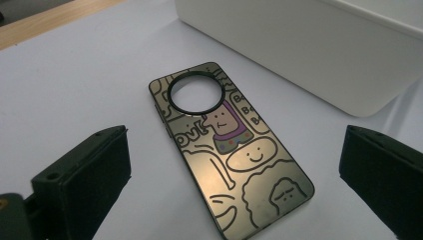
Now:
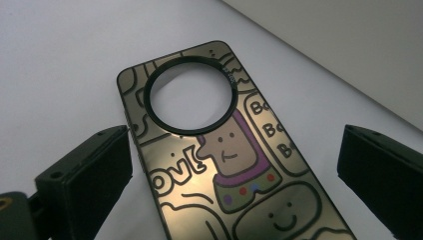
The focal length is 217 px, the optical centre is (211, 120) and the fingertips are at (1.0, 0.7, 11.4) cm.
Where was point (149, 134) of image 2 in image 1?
[172, 115]
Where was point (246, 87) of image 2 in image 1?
[230, 87]
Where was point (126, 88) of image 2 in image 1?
[155, 91]
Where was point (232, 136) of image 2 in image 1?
[223, 114]
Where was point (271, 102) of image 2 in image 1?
[247, 97]
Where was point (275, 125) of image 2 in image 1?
[249, 107]
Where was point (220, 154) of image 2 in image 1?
[216, 124]
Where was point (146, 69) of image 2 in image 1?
[166, 80]
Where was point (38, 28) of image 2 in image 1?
[90, 59]
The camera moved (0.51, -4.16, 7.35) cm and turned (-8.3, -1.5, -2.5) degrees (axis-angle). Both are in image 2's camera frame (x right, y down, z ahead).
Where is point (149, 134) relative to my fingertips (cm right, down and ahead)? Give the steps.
Same point in image 1: (172, 115)
Lens distortion: small
With the camera's turn undone = (172, 115) rotated by (8.3, 1.5, 2.5) degrees = (178, 82)
Disparity in y = 82 − 134 = -52 px
Pixels from centre = 82 − 120 = -38 px
Depth = (focal length × move down − pixels from centre × move ahead) ÷ disparity = (217 × (-4.16) − (-38) × 7.35) ÷ (-52) = (-902.72 − (-279.3)) ÷ (-52) = -623.42 ÷ (-52) = 12.0 cm
Right of the camera = (x − centre x) × depth ÷ focal length = (149 − 211) × 12.0 ÷ 217 = -3.4 cm
Down from the camera = (y − centre y) × depth ÷ focal length = (134 − 120) × 12.0 ÷ 217 = 0.8 cm
Offset = (right, down, depth) − fingertips = (-3.4, 0.8, 12.0) − (1.0, 0.7, 11.4) = (-4.4, 0.1, 0.6) cm
Would closing now pinch that exact spot? maybe
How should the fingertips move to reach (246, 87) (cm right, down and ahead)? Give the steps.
Same point in image 1: (230, 87)
Lens distortion: small
With the camera's turn undone = (230, 87) rotated by (8.3, 1.5, 2.5) degrees = (239, 55)
Disparity in y = 55 − 87 = -32 px
Pixels from centre = 55 − 120 = -65 px
Depth = (focal length × move down − pixels from centre × move ahead) ÷ disparity = (217 × (-4.16) − (-65) × 7.35) ÷ (-32) = (-902.72 − (-477.75)) ÷ (-32) = -424.97 ÷ (-32) = 13.3 cm
Right of the camera = (x − centre x) × depth ÷ focal length = (246 − 211) × 13.3 ÷ 217 = 2.1 cm
Down from the camera = (y − centre y) × depth ÷ focal length = (87 − 120) × 13.3 ÷ 217 = -2.0 cm
Offset = (right, down, depth) − fingertips = (2.1, -2.0, 13.3) − (1.0, 0.7, 11.4) = (1.1, -2.7, 1.9) cm
Would closing now pinch that exact spot? no
